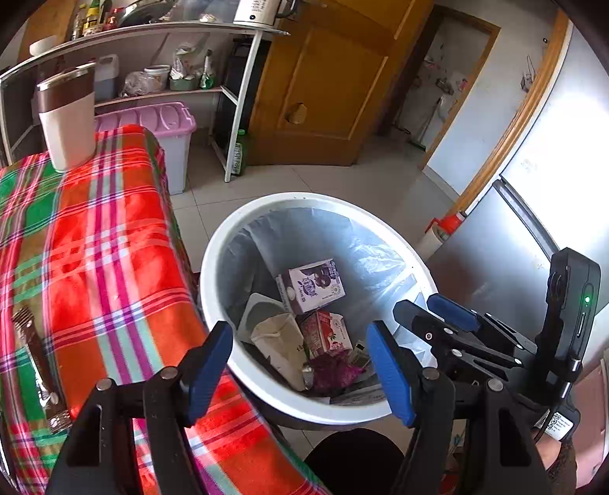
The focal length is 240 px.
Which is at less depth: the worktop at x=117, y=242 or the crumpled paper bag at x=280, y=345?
The worktop
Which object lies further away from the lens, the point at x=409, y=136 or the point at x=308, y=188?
The point at x=409, y=136
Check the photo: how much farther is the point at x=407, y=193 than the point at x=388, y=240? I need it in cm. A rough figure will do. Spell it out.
One hundred forty-two centimetres
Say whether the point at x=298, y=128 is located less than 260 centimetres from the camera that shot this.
Yes
